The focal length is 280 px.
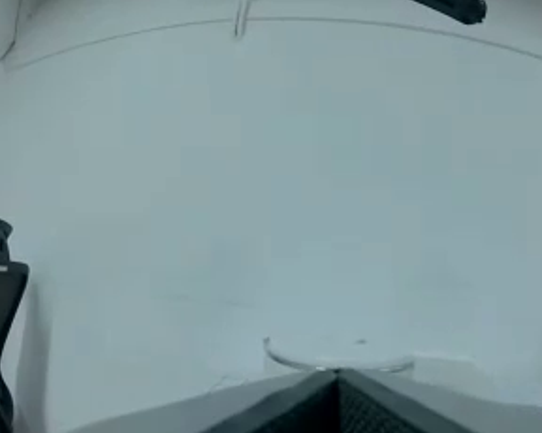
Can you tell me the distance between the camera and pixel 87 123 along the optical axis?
1104 millimetres

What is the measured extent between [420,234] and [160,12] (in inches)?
56.18

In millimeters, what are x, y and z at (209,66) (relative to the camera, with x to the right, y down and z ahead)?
(-248, -570, 1045)

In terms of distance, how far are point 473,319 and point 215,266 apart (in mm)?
899

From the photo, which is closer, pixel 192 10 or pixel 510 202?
pixel 510 202

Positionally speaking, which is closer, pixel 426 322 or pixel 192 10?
pixel 426 322

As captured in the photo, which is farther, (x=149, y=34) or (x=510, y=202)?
(x=149, y=34)

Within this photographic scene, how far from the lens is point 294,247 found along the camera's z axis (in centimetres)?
90.7

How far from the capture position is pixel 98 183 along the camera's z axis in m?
1.023

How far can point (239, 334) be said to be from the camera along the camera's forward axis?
0.853 metres

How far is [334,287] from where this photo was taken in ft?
2.831

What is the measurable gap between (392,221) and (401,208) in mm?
56

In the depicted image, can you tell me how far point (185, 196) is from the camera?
3.220 feet

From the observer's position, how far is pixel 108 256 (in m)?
0.942

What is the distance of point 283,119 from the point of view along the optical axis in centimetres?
97.3

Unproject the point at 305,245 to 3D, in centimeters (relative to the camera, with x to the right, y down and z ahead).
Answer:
(11.0, 9.4, 90.5)

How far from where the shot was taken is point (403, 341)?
0.792 m

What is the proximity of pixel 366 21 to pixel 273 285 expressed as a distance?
3.451 feet

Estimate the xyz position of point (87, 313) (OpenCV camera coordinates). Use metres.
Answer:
(-0.636, 0.316, 0.893)

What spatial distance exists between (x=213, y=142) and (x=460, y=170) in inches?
34.41

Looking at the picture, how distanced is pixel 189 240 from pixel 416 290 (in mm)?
772
